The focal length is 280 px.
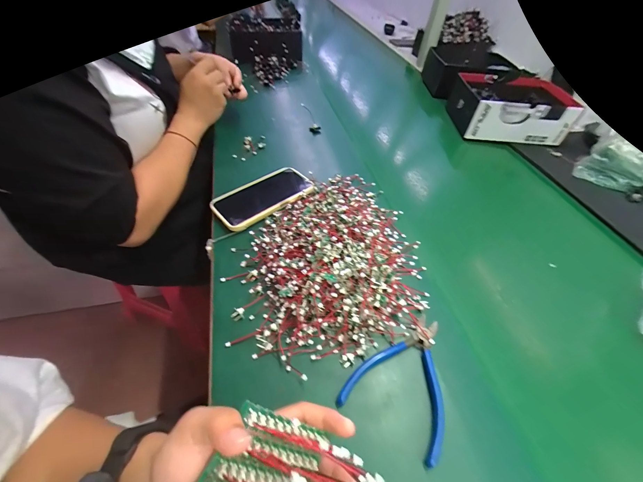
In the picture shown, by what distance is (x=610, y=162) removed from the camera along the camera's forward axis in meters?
0.581

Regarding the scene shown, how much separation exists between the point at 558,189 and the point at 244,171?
0.818 metres

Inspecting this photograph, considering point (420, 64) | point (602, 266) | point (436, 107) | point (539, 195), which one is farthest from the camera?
point (420, 64)

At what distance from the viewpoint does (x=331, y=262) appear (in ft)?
1.126

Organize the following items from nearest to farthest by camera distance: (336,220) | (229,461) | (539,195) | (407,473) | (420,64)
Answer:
(229,461) → (407,473) → (336,220) → (539,195) → (420,64)

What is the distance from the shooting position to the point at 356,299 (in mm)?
324

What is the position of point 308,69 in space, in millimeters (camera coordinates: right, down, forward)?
(-42, -583, 940)

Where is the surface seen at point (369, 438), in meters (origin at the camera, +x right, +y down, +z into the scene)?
(0.049, 0.201, 0.280)

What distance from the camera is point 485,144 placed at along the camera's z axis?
69.5 cm

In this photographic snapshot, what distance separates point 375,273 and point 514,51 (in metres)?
1.244

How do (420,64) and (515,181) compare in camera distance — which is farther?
(420,64)

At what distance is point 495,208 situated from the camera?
30.02 inches

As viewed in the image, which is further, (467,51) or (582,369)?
(467,51)

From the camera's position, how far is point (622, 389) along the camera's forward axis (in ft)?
2.238

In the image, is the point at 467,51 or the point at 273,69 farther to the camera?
the point at 467,51

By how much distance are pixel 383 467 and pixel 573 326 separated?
2.244 ft

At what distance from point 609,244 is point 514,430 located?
526 millimetres

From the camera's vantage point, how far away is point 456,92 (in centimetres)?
76.6

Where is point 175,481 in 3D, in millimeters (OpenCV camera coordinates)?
(-100, 165, 189)

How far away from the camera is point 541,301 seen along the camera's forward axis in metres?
0.719

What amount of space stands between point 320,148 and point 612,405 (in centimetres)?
118.6

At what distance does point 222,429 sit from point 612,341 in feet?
2.923

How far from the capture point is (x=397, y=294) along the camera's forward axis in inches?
13.65
